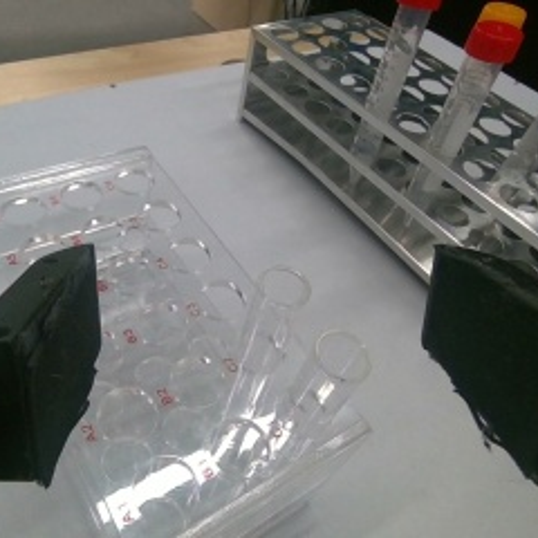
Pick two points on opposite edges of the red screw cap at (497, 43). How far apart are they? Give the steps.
Actual span ~ 1.9 cm
Endpoints: (471, 34), (515, 49)
Apparent span = sqrt((515 - 471)**2 + (49 - 34)**2) = 46 px
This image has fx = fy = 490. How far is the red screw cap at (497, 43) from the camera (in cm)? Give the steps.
Depth = focal length * actual span / apparent span = 490 * 1.9 / 46 = 20.2 cm
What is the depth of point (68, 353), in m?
0.082
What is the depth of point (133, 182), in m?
0.211
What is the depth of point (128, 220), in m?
0.196
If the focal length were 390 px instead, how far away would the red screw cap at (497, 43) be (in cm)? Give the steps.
Depth = focal length * actual span / apparent span = 390 * 1.9 / 46 = 16.1 cm
